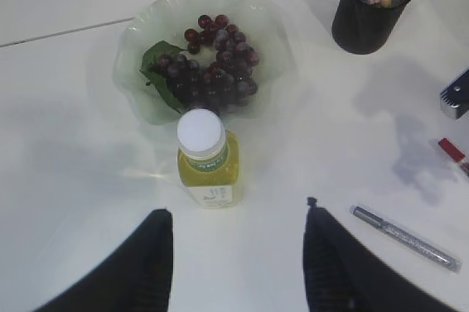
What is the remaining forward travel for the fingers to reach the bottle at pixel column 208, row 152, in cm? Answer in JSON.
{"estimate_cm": 20.2}
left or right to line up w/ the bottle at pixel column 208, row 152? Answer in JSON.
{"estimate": "left"}
